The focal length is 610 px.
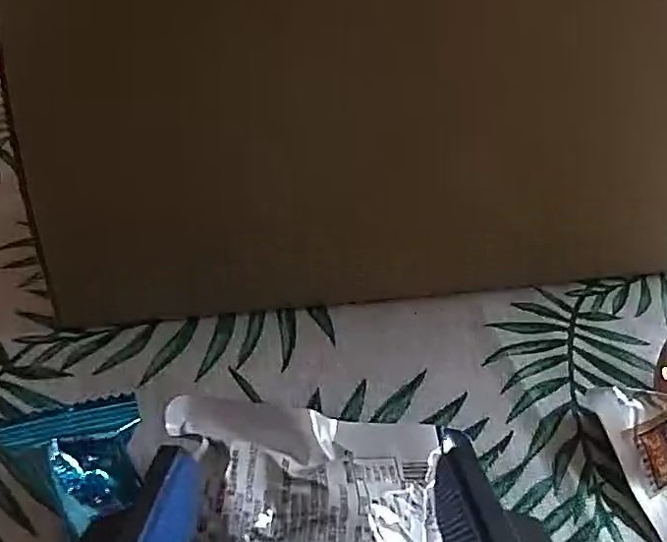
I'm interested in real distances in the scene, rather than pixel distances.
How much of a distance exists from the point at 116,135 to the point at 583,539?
0.17 meters

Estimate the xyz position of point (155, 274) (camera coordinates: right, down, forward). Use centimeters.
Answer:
(-5.3, 0.1, 17.6)

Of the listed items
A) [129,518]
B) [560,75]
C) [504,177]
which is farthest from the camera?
[504,177]

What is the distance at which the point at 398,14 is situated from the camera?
13.5 centimetres

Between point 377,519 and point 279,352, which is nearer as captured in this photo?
point 377,519

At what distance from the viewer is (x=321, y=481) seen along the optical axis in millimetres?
133

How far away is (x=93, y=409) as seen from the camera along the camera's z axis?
0.446 ft

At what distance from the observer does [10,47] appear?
0.12 m

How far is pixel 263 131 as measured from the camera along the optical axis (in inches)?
5.94

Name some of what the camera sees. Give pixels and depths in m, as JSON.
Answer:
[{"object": "large open cardboard box", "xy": [382, 125], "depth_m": 0.158}, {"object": "crumpled silver snack packet", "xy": [324, 538], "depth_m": 0.124}, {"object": "blue candy packet", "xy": [79, 458], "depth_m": 0.128}]

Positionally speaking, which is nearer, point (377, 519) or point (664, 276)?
point (377, 519)

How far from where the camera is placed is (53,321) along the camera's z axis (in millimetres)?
185

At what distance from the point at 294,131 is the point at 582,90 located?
8.6 cm

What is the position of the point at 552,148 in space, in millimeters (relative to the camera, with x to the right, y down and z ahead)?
(68, -39, 176)

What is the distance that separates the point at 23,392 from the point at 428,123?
14.1cm

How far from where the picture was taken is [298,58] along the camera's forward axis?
13.8 cm

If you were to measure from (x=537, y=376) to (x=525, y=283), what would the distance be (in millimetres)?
44

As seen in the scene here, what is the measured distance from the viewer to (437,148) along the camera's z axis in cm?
16.7
